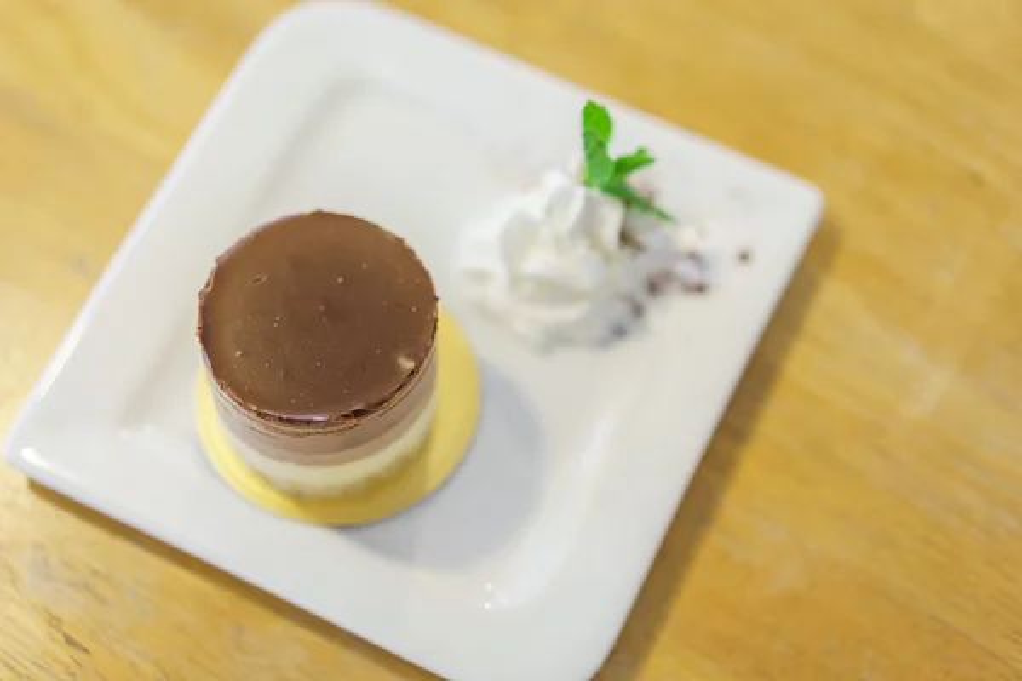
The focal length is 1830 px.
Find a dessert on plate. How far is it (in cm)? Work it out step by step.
Pixel: (321, 351)
Edges: (307, 215), (334, 494)
Apparent size = sqrt((334 - 307)**2 + (494 - 215)**2) = 280 px
Actual size ~ 7.3 cm
Depth = focal length * actual size / apparent size = 1830 * 7.3 / 280 = 47.7 cm
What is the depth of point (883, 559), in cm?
52.2
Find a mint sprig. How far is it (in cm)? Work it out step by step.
Pixel: (612, 167)
Edges: (583, 108), (665, 220)
Apparent size = sqrt((665 - 583)**2 + (220 - 108)**2) = 139 px
Actual size ~ 3.9 cm
Depth = focal length * actual size / apparent size = 1830 * 3.9 / 139 = 51.3 cm
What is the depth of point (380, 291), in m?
0.48
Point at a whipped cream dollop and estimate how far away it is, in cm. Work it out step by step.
Pixel: (576, 263)
Edges: (462, 264), (706, 259)
Apparent size = sqrt((706 - 462)**2 + (264 - 259)**2) = 244 px
Actual size ~ 7.1 cm
Depth = focal length * actual size / apparent size = 1830 * 7.1 / 244 = 53.2 cm
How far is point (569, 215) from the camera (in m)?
0.52
